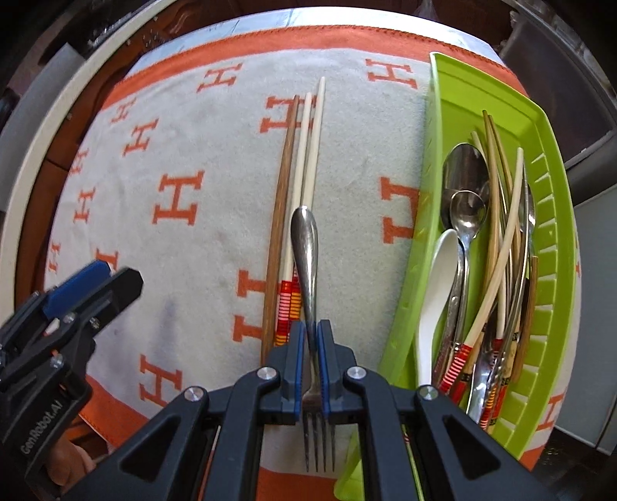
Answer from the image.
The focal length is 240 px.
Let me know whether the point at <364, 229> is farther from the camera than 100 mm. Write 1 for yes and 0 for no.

1

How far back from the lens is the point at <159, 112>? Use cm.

18.2 cm.

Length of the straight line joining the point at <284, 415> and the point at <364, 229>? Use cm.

11.1 cm.

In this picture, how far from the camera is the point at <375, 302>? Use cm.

13.2 cm.

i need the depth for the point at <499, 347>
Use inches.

4.0 in.

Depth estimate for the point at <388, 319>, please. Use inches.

5.1 in.

